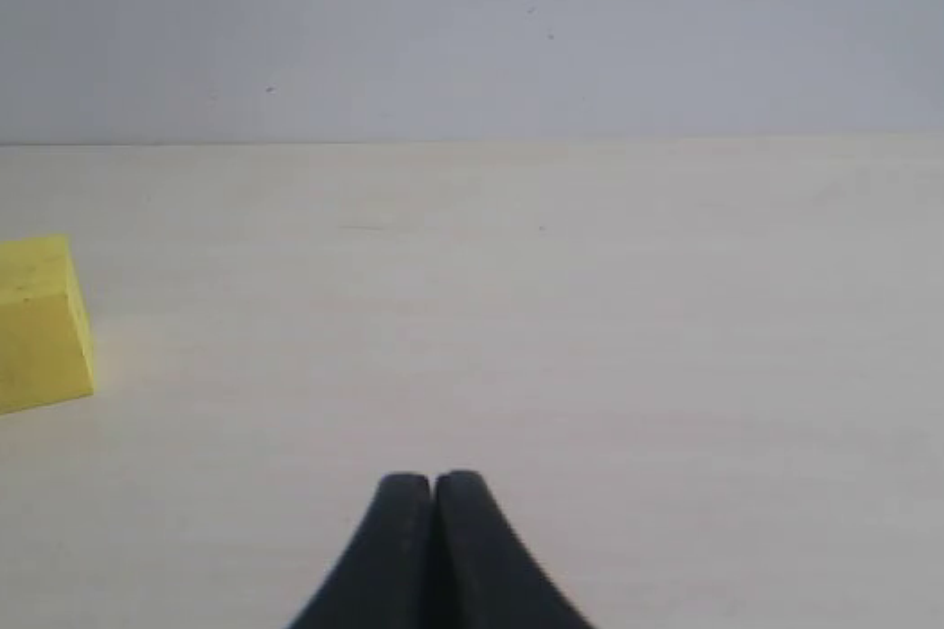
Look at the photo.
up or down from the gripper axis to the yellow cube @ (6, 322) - Down.
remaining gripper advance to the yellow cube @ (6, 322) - 27.0 cm.
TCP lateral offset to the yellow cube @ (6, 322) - Left: 18.4 cm.
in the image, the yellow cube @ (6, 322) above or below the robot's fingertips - Above.
